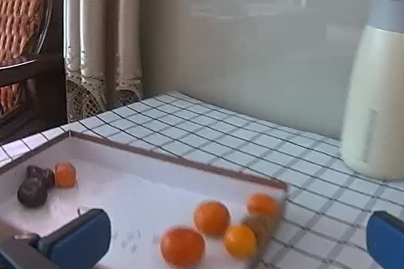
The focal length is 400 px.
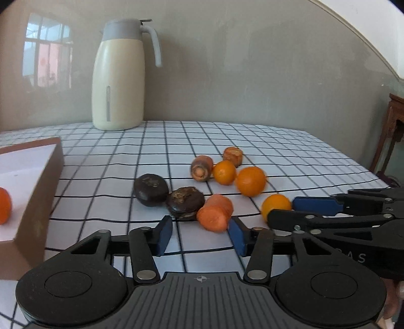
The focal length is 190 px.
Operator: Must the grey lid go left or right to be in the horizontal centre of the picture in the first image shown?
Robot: left
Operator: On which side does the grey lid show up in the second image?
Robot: left
